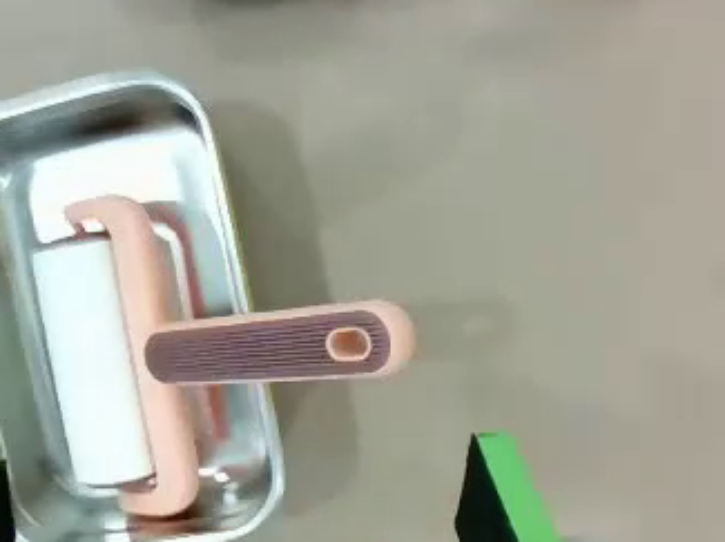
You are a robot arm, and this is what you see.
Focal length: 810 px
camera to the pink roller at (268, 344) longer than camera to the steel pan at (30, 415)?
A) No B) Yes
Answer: A) No
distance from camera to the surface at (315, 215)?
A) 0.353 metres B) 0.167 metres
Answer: A) 0.353 metres
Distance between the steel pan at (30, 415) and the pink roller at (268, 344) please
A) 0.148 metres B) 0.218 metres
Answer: A) 0.148 metres
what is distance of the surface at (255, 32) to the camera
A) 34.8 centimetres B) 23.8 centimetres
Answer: A) 34.8 centimetres
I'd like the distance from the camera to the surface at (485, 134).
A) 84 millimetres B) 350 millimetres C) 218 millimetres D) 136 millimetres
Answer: B) 350 millimetres
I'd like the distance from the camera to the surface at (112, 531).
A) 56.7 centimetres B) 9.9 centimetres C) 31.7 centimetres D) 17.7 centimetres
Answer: C) 31.7 centimetres
